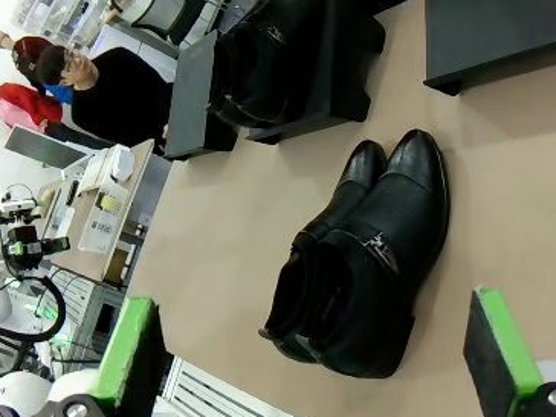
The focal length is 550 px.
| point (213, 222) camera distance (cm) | 103.2 |
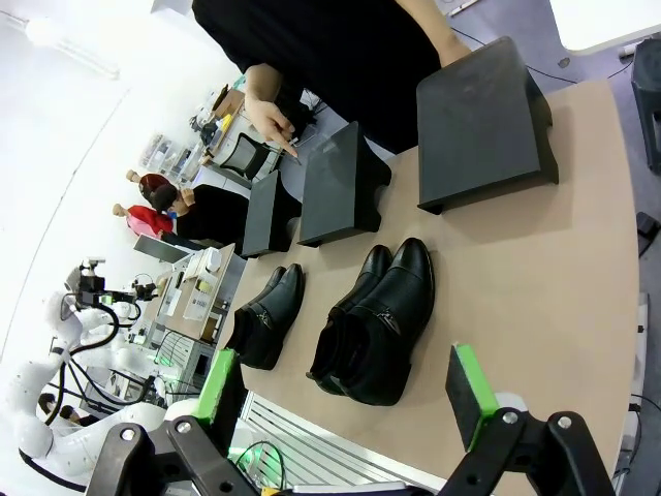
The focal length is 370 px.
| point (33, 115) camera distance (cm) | 390.0 |
